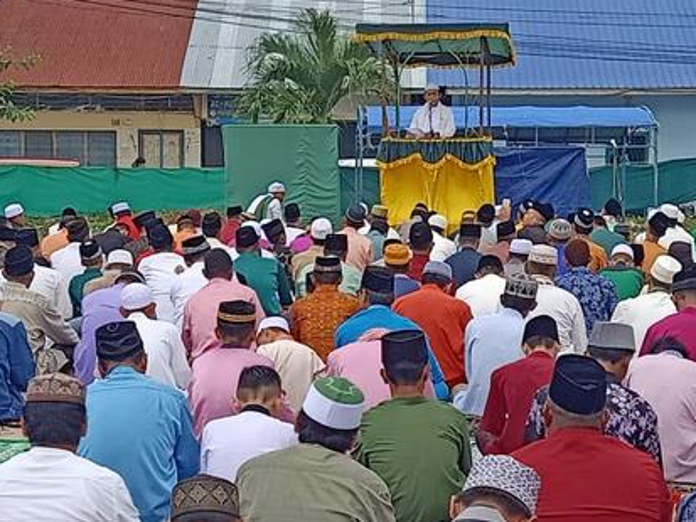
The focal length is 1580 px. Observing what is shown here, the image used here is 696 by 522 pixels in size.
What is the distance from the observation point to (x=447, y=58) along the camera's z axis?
19.6m

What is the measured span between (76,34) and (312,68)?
739 centimetres

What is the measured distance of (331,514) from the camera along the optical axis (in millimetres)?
5233

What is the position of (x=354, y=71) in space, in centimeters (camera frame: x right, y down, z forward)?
(12, -331, 2769)

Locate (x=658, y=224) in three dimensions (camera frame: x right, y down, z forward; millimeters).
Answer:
(2540, -299, 12848)

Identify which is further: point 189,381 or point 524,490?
point 189,381

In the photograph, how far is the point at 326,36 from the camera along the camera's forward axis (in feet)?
91.6

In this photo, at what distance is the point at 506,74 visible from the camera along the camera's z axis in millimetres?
31255

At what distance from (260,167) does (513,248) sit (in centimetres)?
887

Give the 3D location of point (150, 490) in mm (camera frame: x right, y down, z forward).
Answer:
(-814, 950, 6544)

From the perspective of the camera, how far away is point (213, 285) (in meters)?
9.88

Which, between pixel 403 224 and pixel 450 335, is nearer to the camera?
pixel 450 335

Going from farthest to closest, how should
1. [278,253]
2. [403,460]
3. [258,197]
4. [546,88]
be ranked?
[546,88]
[258,197]
[278,253]
[403,460]

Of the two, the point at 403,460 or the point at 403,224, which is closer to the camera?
the point at 403,460

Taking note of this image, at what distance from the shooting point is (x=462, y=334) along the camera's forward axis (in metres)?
9.55

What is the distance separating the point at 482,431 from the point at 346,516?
2.36 meters

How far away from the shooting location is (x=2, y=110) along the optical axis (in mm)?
29534

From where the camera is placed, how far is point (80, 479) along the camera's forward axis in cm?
546

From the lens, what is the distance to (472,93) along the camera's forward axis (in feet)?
97.2

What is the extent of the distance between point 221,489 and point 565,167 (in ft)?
53.0

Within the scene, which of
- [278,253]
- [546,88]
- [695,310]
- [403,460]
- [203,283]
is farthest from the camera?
[546,88]

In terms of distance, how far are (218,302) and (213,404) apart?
1957 millimetres

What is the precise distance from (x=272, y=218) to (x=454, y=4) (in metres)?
20.0
